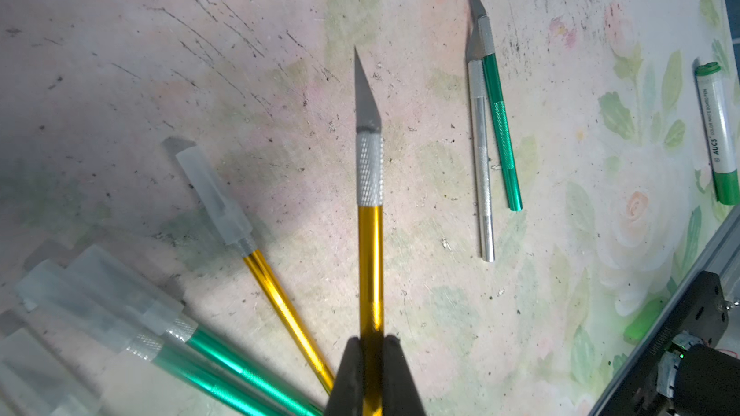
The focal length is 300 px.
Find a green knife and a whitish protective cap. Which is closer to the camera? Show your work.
Green knife: pixel (480, 49), depth ≈ 17.4 cm
Whitish protective cap: pixel (227, 215), depth ≈ 12.2 cm
Depths: 12.2 < 17.4
Closer to the camera: whitish protective cap
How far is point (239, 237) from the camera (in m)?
0.124
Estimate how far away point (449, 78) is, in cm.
16.9
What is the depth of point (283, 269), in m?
0.140
